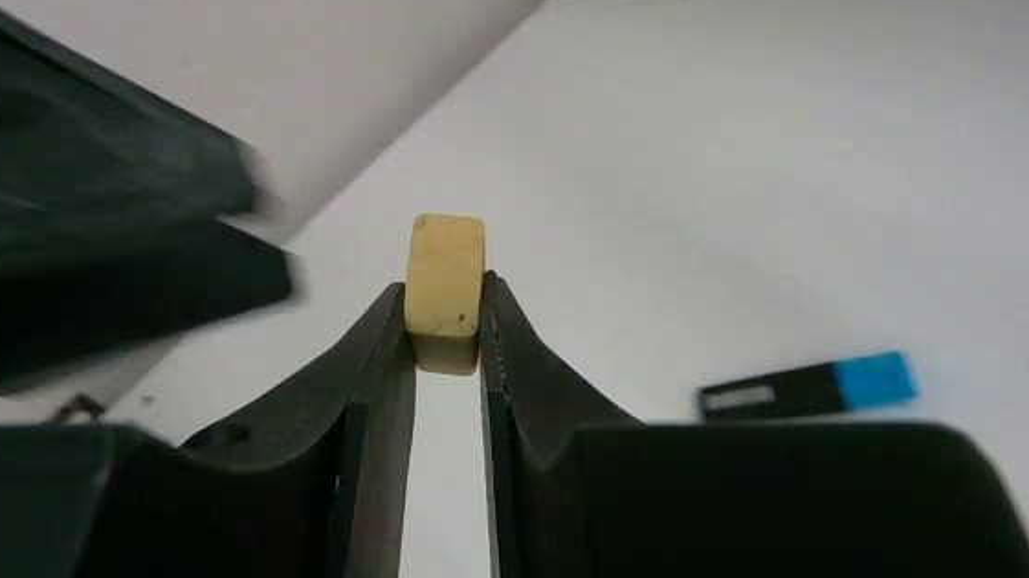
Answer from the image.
1. Would a 0.03 meters slot accommodate the cream eraser at (446, 285) widthwise? Reply YES or NO.
YES
2. Let me know the length of the cream eraser at (446, 285).
approx. 0.029 meters
